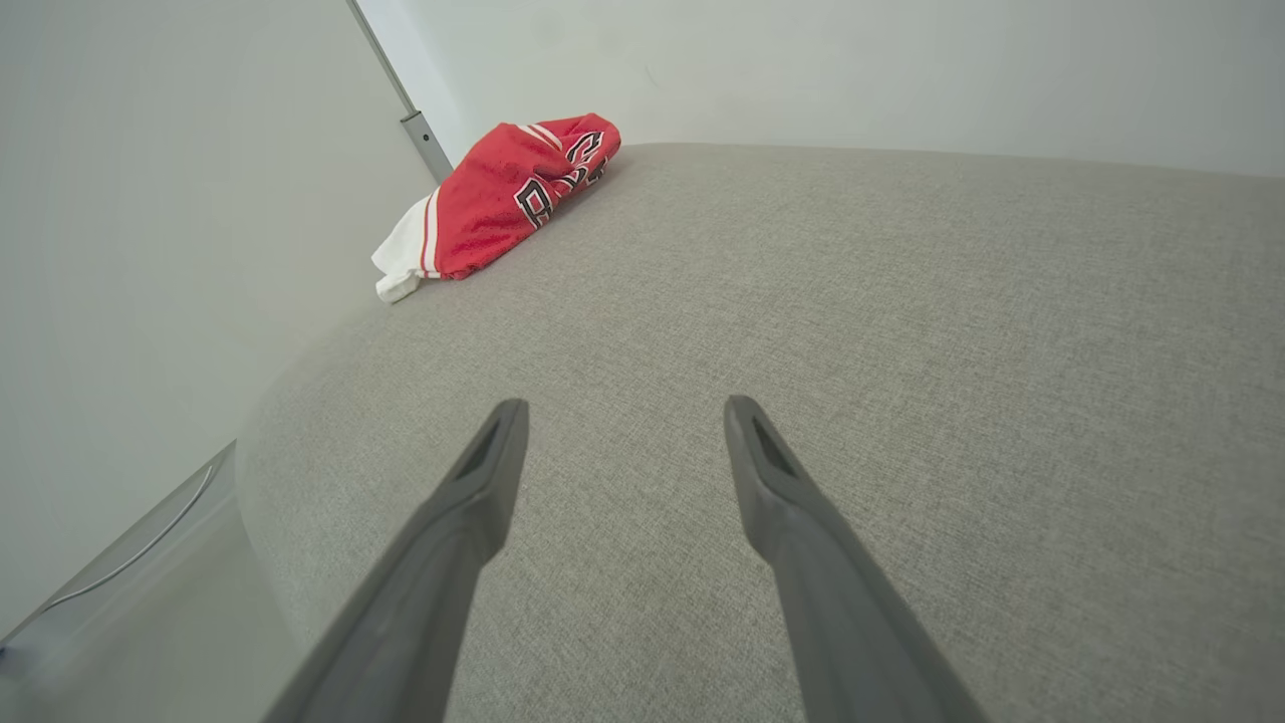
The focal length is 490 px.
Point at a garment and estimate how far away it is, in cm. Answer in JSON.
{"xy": [537, 162], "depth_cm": 37.5}
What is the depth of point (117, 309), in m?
0.735
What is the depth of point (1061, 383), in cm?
16.6
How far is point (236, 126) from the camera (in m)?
0.768
